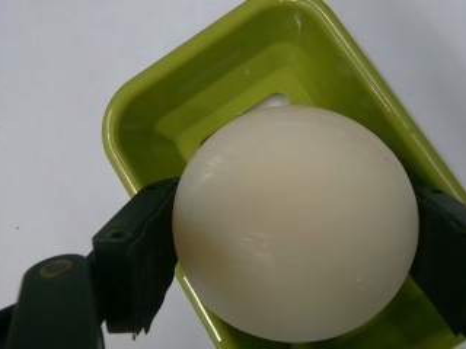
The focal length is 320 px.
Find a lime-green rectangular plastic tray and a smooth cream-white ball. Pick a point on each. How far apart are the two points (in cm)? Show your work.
Lime-green rectangular plastic tray: pixel (277, 47), depth ≈ 12.4 cm
Smooth cream-white ball: pixel (297, 215), depth ≈ 7.1 cm
Difference across the image ≈ 5.9 cm
Depth difference = 12.4 - 7.1 = 5.3 cm
Distance = sqrt(difference across the image^2 + depth difference^2) = sqrt(5.9^2 + 5.3^2) = 7.9 cm
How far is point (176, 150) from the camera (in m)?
0.133
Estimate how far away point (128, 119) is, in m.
0.113
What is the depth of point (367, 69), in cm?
10.1
